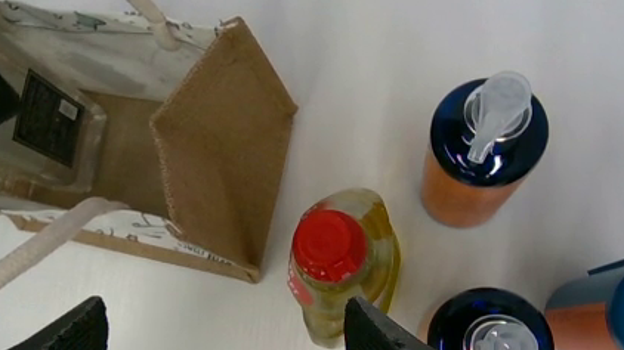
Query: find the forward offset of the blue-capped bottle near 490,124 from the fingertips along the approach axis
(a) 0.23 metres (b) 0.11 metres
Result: b
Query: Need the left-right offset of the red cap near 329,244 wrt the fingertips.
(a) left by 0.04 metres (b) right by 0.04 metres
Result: b
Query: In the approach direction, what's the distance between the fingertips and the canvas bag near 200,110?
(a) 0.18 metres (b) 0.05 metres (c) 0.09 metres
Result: a
